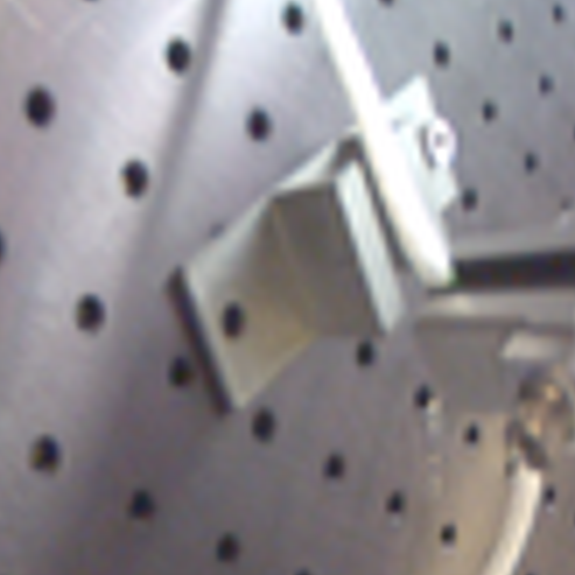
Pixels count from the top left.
- Is the spot at pixel (262, 445) farther from the camera than the spot at pixel (543, 206), or is it the other way around?
- the spot at pixel (543, 206)
- the depth at the spot at pixel (164, 171)?
- approximately 6.7 in
- Which is more close to camera, the spot at pixel (157, 438) or the spot at pixel (340, 94)?
- the spot at pixel (157, 438)
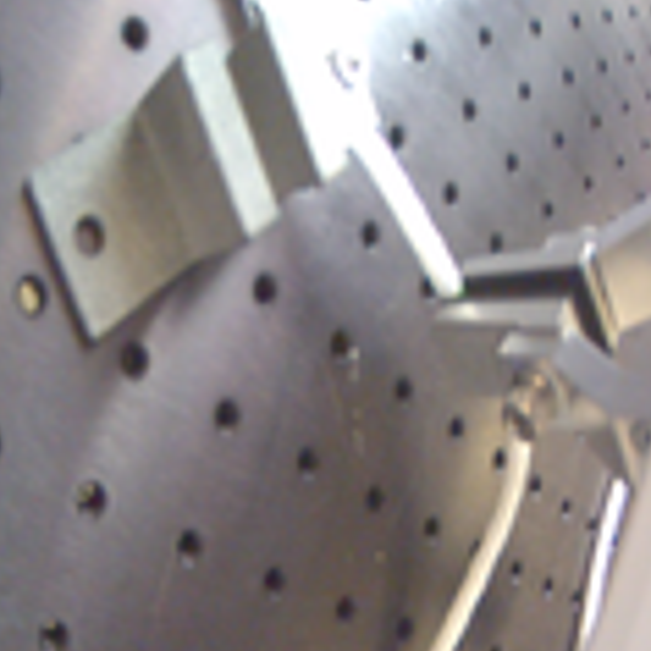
- Is the spot at pixel (195, 587) farther from the camera than the spot at pixel (377, 521), or is it the other way around?
- the spot at pixel (377, 521)
- the depth at the spot at pixel (504, 515)?
- approximately 6.7 in
- Which is more close to camera, the spot at pixel (2, 637) or the spot at pixel (466, 515)?
- the spot at pixel (2, 637)
